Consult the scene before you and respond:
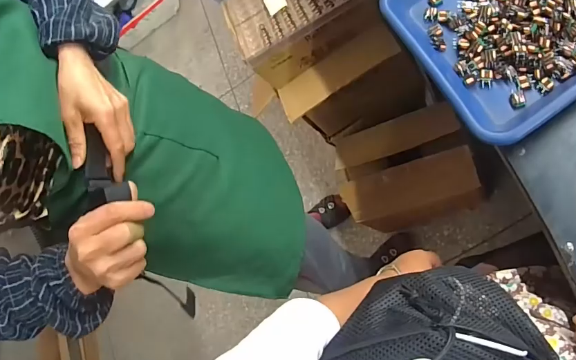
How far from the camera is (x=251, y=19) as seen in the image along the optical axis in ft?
2.922

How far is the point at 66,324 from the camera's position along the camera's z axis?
14.32 inches

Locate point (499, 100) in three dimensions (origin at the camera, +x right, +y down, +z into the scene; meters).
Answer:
(0.228, -0.083, 0.413)

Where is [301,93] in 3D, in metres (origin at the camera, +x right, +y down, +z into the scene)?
(0.030, -0.196, 0.955)

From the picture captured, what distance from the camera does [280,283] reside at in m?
0.643

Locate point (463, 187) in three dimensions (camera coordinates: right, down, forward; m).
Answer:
(0.374, 0.019, 0.853)

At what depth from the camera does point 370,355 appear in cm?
30.7

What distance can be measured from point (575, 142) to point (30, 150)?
54.5 cm

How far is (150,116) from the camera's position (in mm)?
453

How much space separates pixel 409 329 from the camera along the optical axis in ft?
1.053

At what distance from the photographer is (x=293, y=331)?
0.363 metres

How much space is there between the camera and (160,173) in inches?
18.61

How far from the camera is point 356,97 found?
107.9 centimetres
